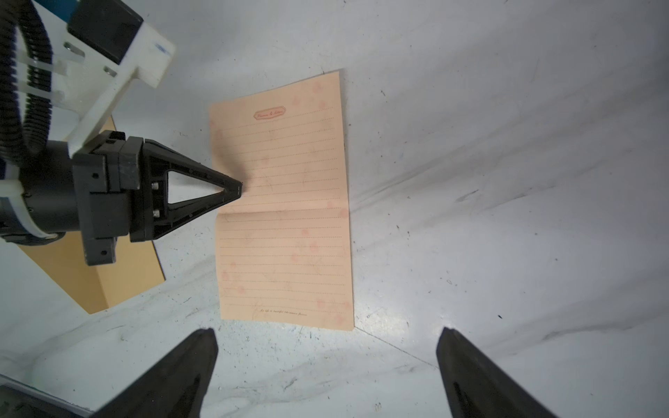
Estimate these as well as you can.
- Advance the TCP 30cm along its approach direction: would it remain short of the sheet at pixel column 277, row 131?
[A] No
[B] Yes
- [A]
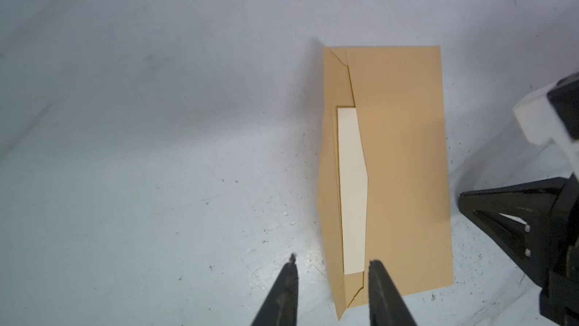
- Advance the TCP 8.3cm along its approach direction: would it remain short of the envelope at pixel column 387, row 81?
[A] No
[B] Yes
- [B]
